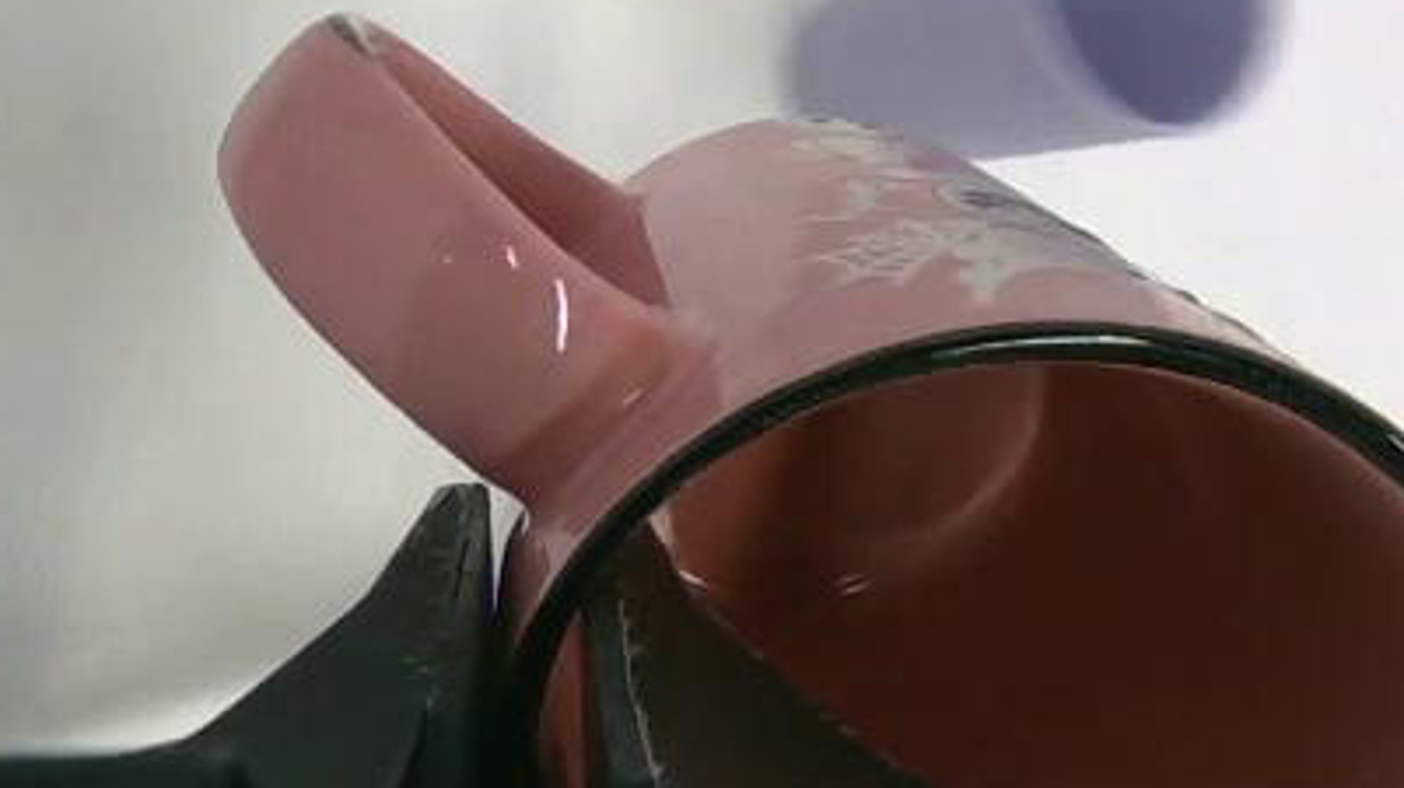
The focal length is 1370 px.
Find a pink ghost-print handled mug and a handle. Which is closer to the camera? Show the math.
Pink ghost-print handled mug: at (1013, 502), depth ≈ 16.5 cm
Handle: at (407, 215), depth ≈ 10.6 cm
Compare the depths: 10.6 < 16.5
Answer: handle
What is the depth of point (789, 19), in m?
0.451
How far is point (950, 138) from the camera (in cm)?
39.9
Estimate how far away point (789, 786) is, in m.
0.074
